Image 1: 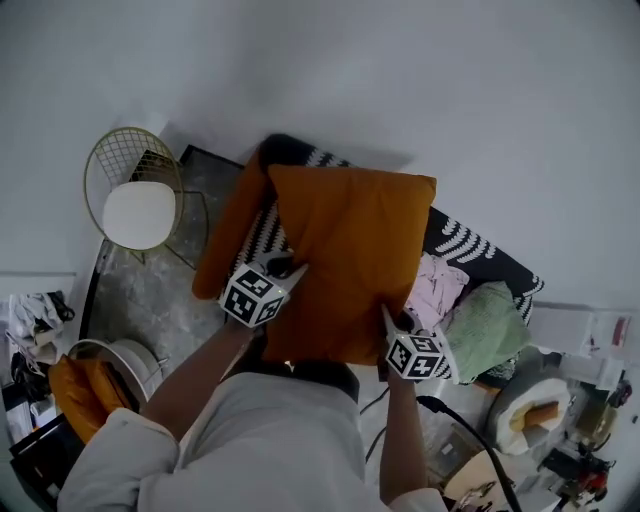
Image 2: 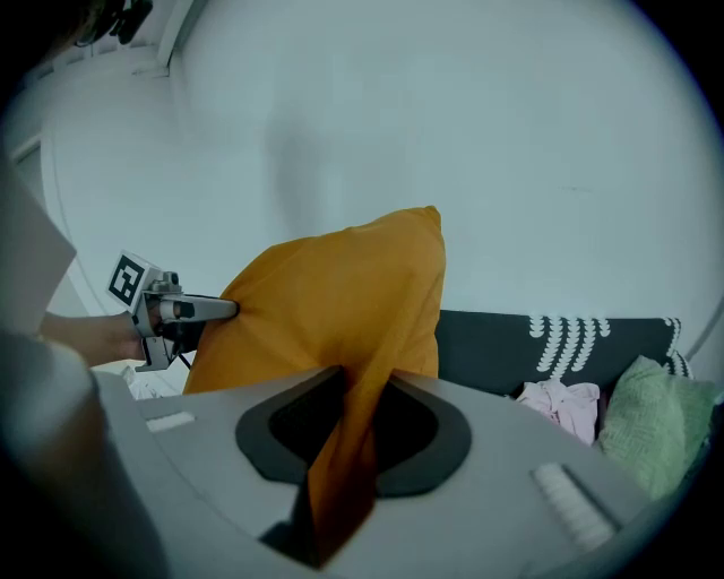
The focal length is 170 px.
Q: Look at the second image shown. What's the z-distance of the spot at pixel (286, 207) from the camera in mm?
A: That's 666 mm.
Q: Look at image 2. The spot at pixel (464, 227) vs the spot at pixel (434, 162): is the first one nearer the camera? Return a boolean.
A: False
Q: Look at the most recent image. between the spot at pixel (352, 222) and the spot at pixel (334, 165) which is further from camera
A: Farther: the spot at pixel (352, 222)
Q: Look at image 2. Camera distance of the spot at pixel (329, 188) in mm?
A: I'd say 538 mm.
